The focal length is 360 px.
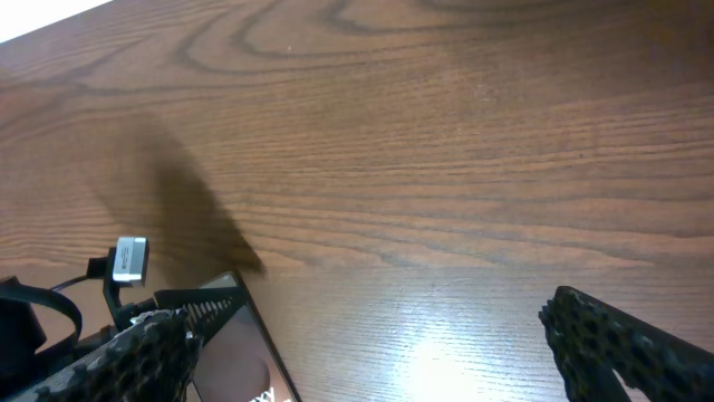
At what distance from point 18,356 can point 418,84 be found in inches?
15.00

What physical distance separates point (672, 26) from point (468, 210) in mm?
196

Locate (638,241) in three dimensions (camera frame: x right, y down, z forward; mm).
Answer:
(212, 32, 267)

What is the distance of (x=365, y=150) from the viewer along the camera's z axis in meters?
0.345

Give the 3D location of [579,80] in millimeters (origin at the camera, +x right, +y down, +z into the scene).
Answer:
(177, -93, 281)

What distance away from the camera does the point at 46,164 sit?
52.5cm

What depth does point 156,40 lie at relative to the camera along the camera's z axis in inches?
17.57

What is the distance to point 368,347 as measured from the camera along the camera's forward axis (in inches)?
13.50

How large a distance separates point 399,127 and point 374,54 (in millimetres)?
76

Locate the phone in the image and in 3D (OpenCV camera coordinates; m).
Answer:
(241, 363), at (-0.120, 0.175, 0.384)

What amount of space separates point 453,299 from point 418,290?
31 mm

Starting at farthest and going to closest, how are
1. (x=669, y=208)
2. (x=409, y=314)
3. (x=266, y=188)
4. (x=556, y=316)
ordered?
(x=266, y=188)
(x=409, y=314)
(x=669, y=208)
(x=556, y=316)

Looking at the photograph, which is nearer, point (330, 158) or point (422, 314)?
point (422, 314)

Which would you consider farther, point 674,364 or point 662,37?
point 662,37

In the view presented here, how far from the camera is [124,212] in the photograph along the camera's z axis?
46.5cm

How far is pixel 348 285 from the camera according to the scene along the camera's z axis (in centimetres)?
35.1

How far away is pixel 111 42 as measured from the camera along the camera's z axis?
0.477 metres

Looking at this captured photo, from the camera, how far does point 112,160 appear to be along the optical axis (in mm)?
474
